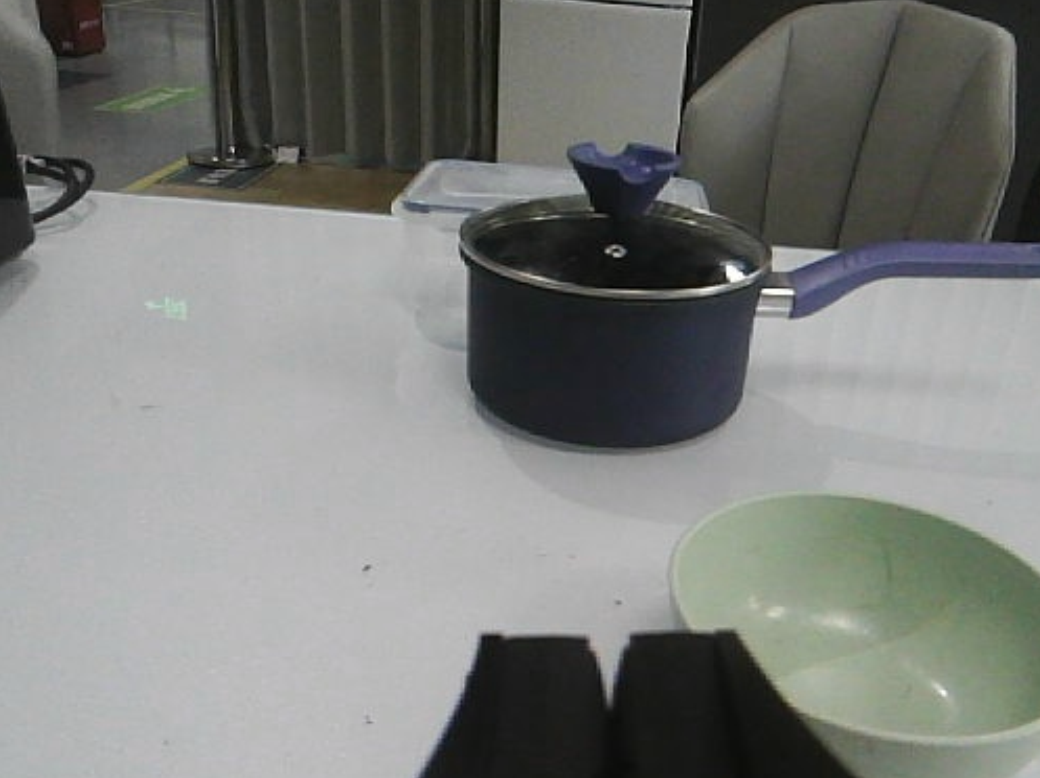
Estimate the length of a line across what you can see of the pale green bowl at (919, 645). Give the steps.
Actual size ≈ 13.8 cm
Edge pixels: (749, 500), (1037, 753)
Size in pixels = sqrt((1037 - 749)^2 + (753 - 500)^2) = 383 px
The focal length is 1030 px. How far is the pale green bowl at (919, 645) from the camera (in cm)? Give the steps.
Depth = focal length * actual size / size in pixels = 1030 * 13.8 / 383 = 37.1 cm
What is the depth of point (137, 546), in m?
0.443
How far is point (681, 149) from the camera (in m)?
1.564
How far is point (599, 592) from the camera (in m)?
0.437
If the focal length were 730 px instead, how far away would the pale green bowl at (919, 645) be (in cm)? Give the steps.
Depth = focal length * actual size / size in pixels = 730 * 13.8 / 383 = 26.3 cm
